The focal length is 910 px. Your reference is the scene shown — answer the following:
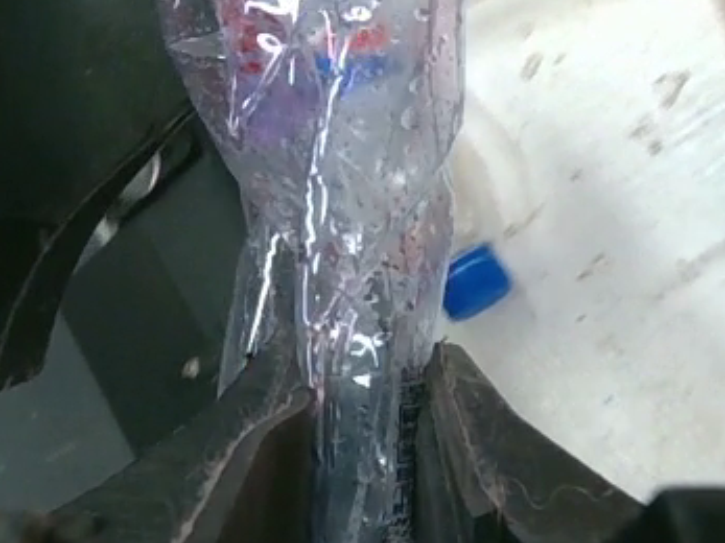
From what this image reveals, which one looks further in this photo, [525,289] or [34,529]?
[525,289]

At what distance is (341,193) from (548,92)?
0.283 meters

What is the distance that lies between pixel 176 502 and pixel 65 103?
0.136 meters

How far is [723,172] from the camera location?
0.348 meters

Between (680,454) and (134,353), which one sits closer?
(680,454)

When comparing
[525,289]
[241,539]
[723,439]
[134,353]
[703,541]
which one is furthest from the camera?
[134,353]

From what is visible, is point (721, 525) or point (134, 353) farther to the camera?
point (134, 353)

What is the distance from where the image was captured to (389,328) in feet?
0.390

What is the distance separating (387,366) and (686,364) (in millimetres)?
263

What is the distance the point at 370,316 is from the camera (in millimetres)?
118

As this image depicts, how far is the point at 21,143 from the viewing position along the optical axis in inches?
7.84

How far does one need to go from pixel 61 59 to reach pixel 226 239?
257 mm

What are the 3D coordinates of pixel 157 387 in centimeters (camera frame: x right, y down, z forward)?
(-10.3, 5.8, 46.1)

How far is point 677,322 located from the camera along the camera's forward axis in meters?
0.352

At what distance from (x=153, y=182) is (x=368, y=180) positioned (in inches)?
14.56

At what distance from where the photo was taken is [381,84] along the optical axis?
0.389 ft

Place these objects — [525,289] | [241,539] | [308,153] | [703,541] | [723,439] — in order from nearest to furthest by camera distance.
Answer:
[703,541], [241,539], [308,153], [723,439], [525,289]

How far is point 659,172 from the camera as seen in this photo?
0.359 meters

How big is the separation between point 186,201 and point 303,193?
0.353 meters

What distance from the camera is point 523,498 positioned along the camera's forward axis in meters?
0.081

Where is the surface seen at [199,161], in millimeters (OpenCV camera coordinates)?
(-82, -56, 461)

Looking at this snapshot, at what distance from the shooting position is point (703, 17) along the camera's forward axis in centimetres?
35.4

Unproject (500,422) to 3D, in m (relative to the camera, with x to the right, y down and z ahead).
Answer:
(0.015, 0.017, 0.102)
